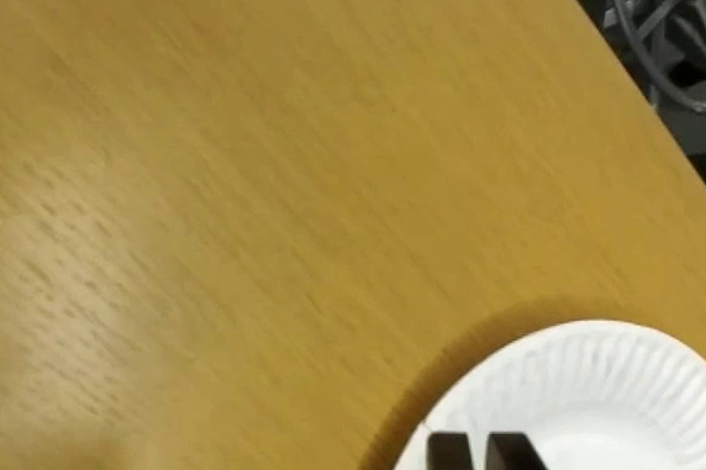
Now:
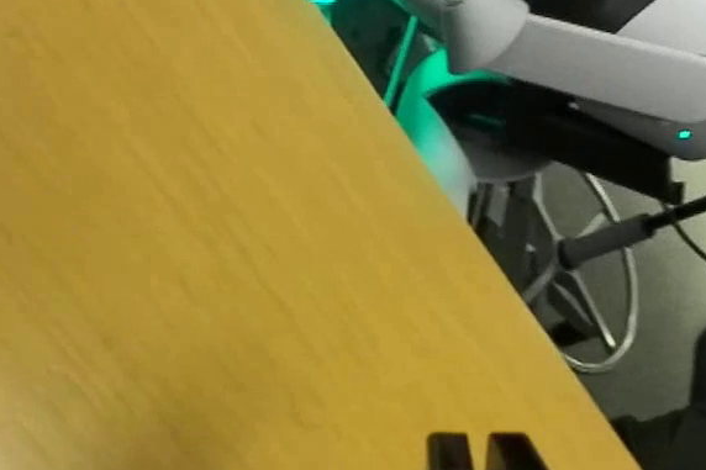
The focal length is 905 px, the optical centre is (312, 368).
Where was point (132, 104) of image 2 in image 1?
out of view
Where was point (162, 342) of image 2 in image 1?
[240, 29]
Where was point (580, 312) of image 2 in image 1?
[702, 48]
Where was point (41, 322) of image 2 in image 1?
[145, 13]
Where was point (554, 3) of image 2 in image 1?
out of view
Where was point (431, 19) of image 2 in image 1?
out of view
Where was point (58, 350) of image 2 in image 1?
[160, 36]
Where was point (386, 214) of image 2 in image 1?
out of view
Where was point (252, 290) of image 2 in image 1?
out of view
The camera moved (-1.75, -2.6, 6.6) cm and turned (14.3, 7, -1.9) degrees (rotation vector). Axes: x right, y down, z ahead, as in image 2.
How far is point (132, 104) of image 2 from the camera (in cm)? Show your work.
Same point in image 1: out of view, so can't triangulate
Depth by eye ≈ 22.3 cm
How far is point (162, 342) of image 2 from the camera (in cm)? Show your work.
Same point in image 1: (240, 29)
Lens distortion: small
Without the rotation = (240, 29) rotated by (-14.3, -7, 1.9) degrees = (141, 262)
Parallax in y = 262 − 342 = -80 px
Pixels from centre = 262 − 368 = -106 px
Depth = (focal length × move down − pixels from centre × move ahead) / parallax = (905 × (-2.6) − (-106) × 6.6) / (-80) = (-2353 − (-699.6)) / (-80) = -1653.4 / (-80) = 20.7 cm
